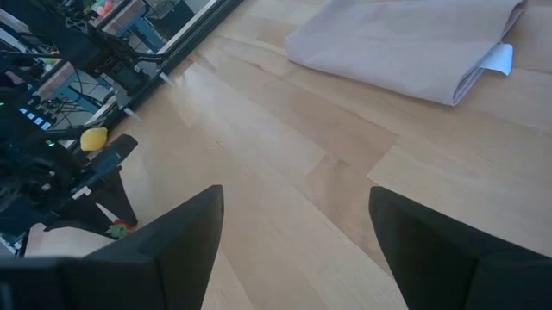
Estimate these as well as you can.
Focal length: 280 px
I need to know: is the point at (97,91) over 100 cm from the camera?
Yes.
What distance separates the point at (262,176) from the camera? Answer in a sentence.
The z-distance from the camera to the point at (262,176) is 30.2 cm.
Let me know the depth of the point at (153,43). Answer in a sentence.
The camera depth at the point at (153,43) is 197.2 cm.
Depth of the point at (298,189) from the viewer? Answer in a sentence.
Measured from the camera, the point at (298,189) is 26.8 cm away.
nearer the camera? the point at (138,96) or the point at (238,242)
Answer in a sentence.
Of the point at (138,96) and the point at (238,242), the shallower in depth is the point at (238,242).
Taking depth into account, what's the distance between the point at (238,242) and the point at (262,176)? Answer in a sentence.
In the real scene, the point at (238,242) and the point at (262,176) are separated by 7.3 cm, point to point.
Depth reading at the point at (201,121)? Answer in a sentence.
The point at (201,121) appears at a camera distance of 43.9 cm.
